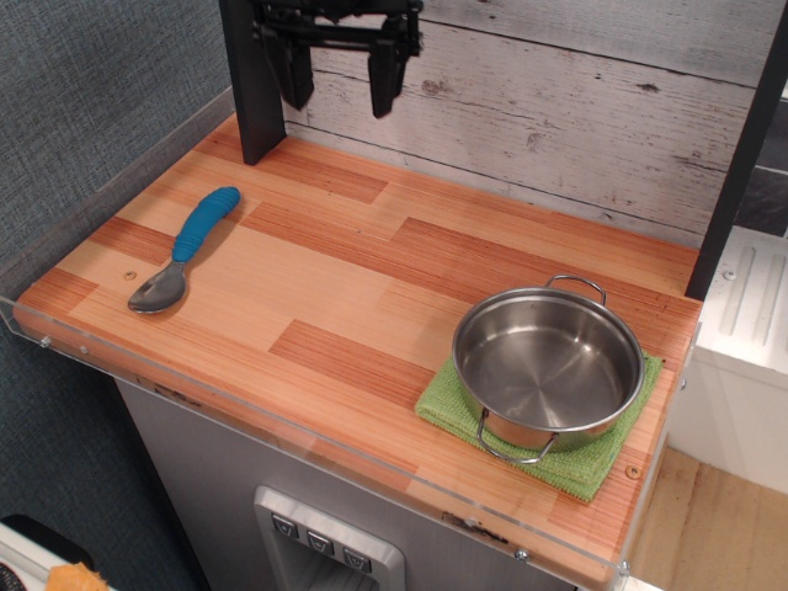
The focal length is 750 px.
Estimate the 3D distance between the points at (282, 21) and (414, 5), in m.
0.079
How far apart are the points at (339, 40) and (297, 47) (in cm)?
2.8
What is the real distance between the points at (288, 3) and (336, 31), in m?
0.030
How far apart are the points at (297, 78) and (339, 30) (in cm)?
4.1
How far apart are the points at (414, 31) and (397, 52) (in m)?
0.015
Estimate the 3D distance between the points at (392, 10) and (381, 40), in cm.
1.7
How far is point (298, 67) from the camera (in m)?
0.448
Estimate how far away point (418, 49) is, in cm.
41.7
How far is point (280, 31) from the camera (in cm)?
42.6
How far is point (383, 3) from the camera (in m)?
0.407
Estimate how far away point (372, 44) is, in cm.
41.2
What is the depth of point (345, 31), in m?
0.426
